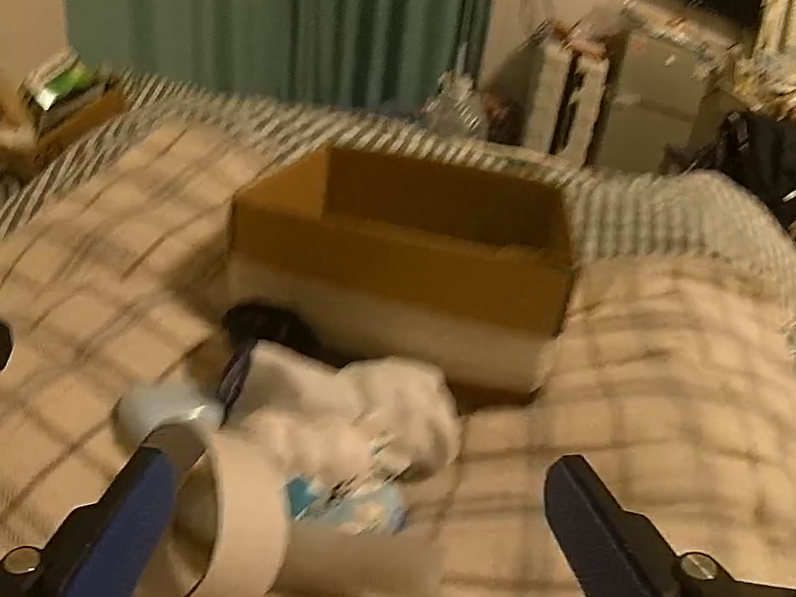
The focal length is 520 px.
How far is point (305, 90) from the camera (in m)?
2.42
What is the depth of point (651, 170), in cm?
190.5
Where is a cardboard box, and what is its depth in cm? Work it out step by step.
Location: (402, 256)
Opposite edges: (229, 232), (569, 294)
Apparent span = sqrt((569 - 229)**2 + (294 - 232)**2) = 346 px
True span ~ 21.3 cm
Distance from the camera = focal length * true span / apparent span = 520 * 21.3 / 346 = 32.0 cm
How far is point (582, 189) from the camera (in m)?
0.59
